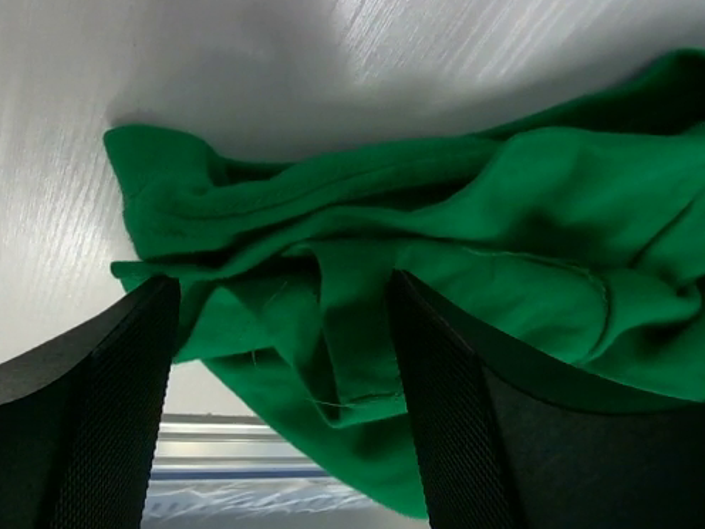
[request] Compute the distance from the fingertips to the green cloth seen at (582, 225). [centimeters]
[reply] Right now, the green cloth seen at (582, 225) is 8.6 cm from the gripper tips.
